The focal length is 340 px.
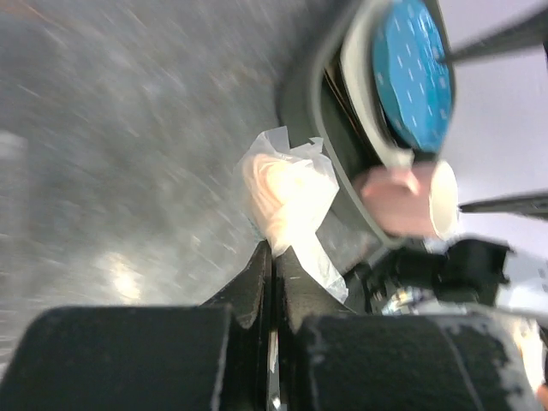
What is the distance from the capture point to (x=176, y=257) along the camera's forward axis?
0.27m

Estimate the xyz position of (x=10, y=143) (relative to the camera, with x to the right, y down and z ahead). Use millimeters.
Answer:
(-153, -36, 189)

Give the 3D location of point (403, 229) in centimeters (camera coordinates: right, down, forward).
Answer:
(14.0, 2.5, 37.7)

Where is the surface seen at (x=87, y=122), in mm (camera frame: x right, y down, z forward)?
(-125, -55, 217)

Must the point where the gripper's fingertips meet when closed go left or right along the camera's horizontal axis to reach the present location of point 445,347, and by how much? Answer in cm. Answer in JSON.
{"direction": "right", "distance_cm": 1.8}

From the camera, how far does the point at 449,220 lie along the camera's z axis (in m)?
0.39

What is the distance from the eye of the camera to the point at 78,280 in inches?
8.47

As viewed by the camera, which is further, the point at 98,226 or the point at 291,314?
the point at 98,226

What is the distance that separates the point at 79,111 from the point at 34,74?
0.03 metres

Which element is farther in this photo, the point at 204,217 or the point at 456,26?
the point at 456,26

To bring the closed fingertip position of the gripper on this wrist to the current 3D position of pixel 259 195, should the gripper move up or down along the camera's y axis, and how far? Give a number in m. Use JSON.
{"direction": "up", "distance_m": 0.023}

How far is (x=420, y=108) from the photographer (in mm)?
462

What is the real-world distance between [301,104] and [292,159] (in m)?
0.17

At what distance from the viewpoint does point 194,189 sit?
0.902 feet

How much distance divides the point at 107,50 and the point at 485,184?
721mm

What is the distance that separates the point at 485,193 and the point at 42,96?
30.13 inches

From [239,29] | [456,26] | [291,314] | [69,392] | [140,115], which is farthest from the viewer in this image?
[456,26]

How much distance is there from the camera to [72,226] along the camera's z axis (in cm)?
21.2

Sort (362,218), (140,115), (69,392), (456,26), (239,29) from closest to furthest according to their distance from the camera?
(69,392)
(140,115)
(239,29)
(362,218)
(456,26)

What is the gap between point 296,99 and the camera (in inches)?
11.92

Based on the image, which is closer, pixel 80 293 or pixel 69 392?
pixel 69 392

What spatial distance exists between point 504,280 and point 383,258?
15.1 centimetres

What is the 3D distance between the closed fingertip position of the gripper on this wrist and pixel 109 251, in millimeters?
140

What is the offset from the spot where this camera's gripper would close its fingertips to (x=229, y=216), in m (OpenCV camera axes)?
(-0.042, -0.010, 0.152)

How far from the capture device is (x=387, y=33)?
0.38m

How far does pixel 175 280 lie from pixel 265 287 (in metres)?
0.19

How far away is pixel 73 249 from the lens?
0.698 ft
